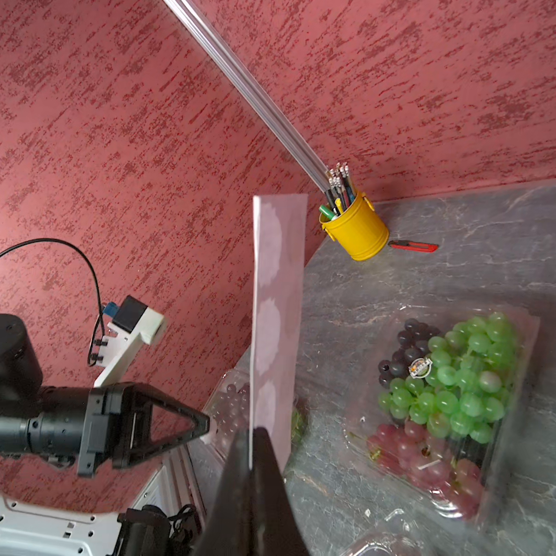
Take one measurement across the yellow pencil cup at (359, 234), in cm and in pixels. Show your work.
Physical size ~ 11.1 cm
Edges: (344, 212), (373, 255)
Size in the image = sqrt((373 - 344)**2 + (255 - 212)**2) = 52 px
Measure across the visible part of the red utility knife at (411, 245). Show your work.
Physical size ~ 9.4 cm
Edges: (388, 242), (437, 249)
Size in the image = sqrt((437 - 388)**2 + (249 - 242)**2) = 49 px
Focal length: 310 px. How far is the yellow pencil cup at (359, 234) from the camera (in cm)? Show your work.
Distance = focal length * physical size / size in the image = 310 * 11.1 / 52 = 66.2 cm
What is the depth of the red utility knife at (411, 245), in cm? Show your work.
Distance = focal length * physical size / size in the image = 310 * 9.4 / 49 = 59.5 cm
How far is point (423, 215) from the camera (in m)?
0.62
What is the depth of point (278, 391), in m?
0.09
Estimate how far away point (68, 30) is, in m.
0.64
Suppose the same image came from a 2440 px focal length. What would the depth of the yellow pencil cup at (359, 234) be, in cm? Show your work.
Distance = focal length * physical size / size in the image = 2440 * 11.1 / 52 = 520.8 cm
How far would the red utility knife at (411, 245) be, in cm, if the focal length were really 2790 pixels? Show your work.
Distance = focal length * physical size / size in the image = 2790 * 9.4 / 49 = 535.2 cm
